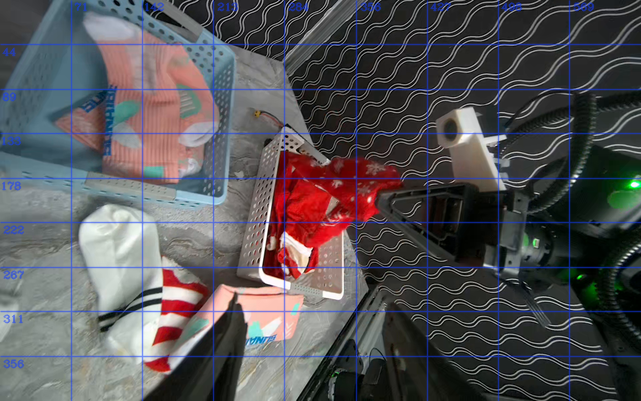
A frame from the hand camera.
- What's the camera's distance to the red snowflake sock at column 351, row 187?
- 24 centimeters
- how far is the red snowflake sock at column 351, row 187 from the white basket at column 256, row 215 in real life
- 23 centimeters
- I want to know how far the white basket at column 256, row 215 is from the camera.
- 41 centimeters
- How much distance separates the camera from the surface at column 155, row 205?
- 33 centimeters
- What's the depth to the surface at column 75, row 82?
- 30 centimeters
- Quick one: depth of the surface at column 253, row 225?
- 40 centimeters
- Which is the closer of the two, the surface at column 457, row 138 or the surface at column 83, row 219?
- the surface at column 457, row 138
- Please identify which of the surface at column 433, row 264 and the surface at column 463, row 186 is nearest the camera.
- the surface at column 463, row 186
